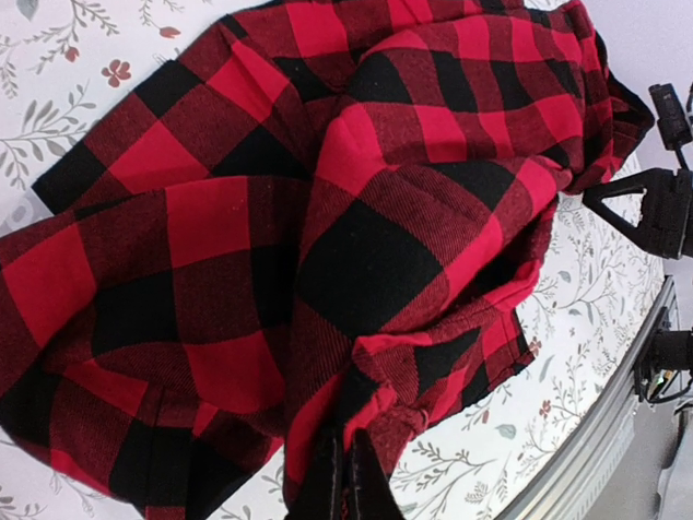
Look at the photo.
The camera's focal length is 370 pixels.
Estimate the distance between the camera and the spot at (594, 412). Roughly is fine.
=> roughly 33 cm
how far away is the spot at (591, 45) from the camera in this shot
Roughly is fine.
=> roughly 30 cm
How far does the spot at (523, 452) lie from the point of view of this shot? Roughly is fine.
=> roughly 26 cm
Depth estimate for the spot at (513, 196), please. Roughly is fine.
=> roughly 15 cm
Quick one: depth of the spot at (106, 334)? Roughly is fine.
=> roughly 13 cm
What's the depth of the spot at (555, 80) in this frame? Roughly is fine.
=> roughly 26 cm
